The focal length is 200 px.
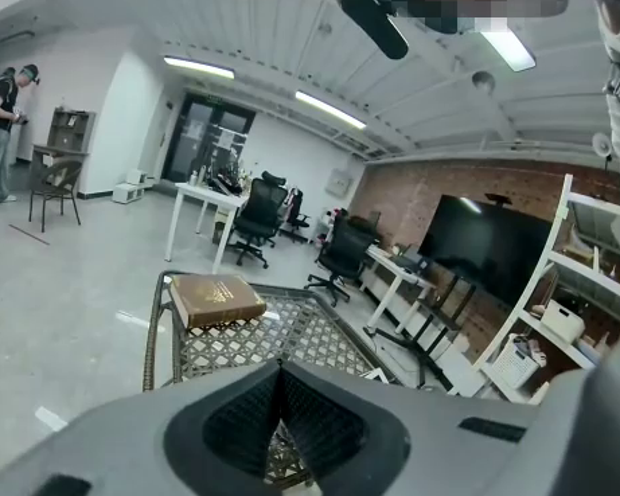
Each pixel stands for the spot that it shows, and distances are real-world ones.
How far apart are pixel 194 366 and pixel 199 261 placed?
6.183ft

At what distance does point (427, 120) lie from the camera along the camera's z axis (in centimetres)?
263.5

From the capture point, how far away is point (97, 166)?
1.899m

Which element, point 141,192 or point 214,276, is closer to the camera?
point 214,276

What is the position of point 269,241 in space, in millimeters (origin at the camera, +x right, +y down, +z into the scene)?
(-750, -132, 3737)

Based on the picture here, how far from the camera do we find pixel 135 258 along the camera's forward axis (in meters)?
1.421

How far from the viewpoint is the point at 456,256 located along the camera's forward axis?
1.730 meters

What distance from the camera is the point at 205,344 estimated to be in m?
0.355

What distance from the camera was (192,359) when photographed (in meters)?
0.307

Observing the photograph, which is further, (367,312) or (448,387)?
(367,312)

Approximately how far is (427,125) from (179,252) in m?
3.874

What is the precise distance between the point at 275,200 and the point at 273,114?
9.122 feet

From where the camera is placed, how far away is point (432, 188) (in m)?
2.868

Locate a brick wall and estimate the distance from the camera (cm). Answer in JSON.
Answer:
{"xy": [405, 196], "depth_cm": 339.6}

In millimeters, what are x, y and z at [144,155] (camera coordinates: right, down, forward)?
(-3258, -1983, 3117)

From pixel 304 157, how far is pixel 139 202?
12.309 ft

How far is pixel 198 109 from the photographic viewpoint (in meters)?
3.988

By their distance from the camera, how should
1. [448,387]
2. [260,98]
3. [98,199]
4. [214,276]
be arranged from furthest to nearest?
[260,98], [98,199], [448,387], [214,276]

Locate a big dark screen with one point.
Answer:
(479,245)
